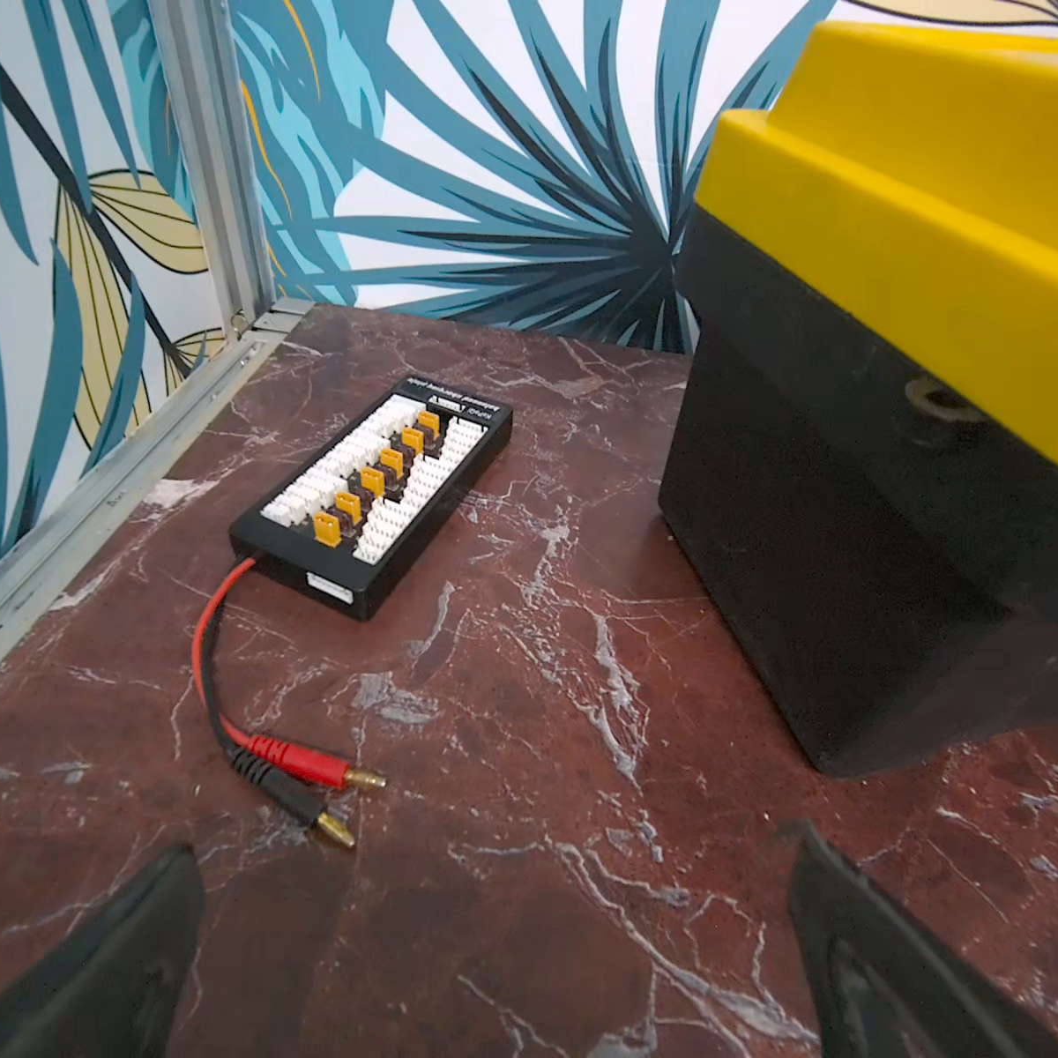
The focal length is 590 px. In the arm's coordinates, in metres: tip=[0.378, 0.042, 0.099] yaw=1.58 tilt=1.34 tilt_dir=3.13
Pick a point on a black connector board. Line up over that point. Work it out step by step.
Black connector board: at (333, 534)
Going straight down, the gripper lands at: (459, 1015)
Gap right in the image ≈ -0.060 m
Gap up in the image ≈ 0.145 m
Image right, in the arm's axes = (cos(yaw), sin(yaw)) = (cos(1.58), sin(1.58)) = (-0.009, 1.000)
Image up, in the arm's axes = (-sin(yaw), cos(yaw)) = (-1.000, -0.009)
Move = gap right * image right + gap up * image up = -0.060 * (-0.009, 1.000) + 0.145 * (-1.000, -0.009) = (-0.144, -0.061) m
Target = tip + move = (0.378, 0.042) + (-0.144, -0.061) = (0.234, -0.019) m
Length of the move = sqrt((-0.144)^2 + (-0.061)^2) = 0.156 m
Lined up already (within 0.02 m)? 0.156 >= 0.02, so no
